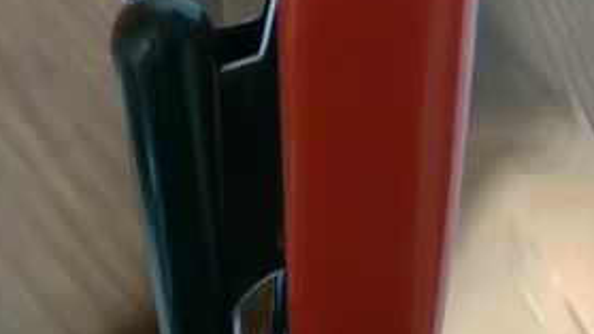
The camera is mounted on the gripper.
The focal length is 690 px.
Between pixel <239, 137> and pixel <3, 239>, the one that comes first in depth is pixel <239, 137>.
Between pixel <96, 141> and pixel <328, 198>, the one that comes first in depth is pixel <328, 198>.
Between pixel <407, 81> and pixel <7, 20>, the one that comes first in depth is pixel <407, 81>.
